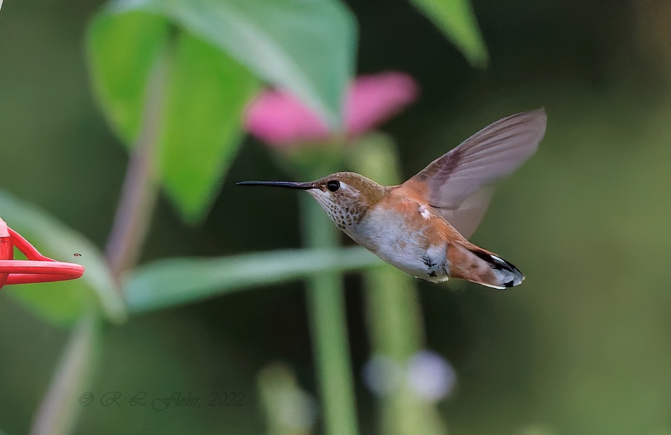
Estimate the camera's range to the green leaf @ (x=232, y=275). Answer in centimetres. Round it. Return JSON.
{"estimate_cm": 36}
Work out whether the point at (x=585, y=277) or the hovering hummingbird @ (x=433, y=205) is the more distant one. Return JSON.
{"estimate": "point at (x=585, y=277)"}
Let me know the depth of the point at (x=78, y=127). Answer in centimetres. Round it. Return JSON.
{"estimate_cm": 46}
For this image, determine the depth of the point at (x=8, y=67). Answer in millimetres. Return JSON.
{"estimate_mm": 442}
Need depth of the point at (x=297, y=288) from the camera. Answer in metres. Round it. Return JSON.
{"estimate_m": 0.47}
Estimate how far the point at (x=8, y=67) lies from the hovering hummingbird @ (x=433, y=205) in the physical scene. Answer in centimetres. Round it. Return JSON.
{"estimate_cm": 22}
